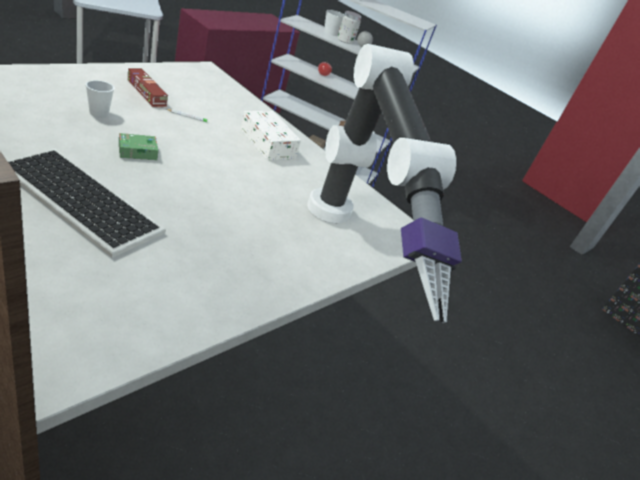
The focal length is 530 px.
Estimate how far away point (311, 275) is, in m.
1.104
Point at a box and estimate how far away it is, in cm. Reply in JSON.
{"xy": [147, 87], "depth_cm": 150.3}
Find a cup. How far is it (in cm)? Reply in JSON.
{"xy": [99, 97], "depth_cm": 133.3}
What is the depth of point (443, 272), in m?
0.868
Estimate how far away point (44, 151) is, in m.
1.166
